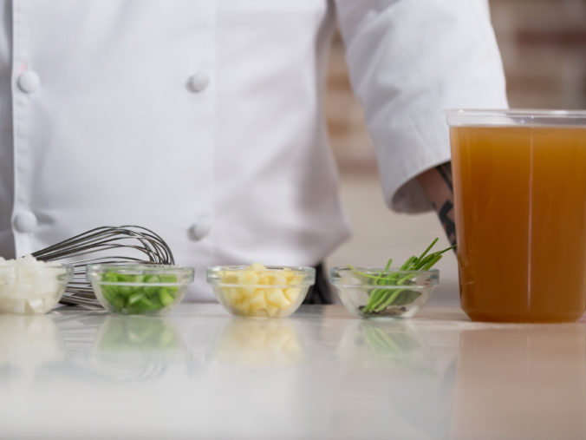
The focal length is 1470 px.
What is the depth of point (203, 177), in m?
1.406
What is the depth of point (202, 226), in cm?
139.6
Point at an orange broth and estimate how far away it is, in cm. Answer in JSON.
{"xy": [526, 220], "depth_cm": 102.7}
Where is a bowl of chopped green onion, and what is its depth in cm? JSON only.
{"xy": [139, 286], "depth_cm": 105.4}
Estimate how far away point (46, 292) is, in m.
1.054
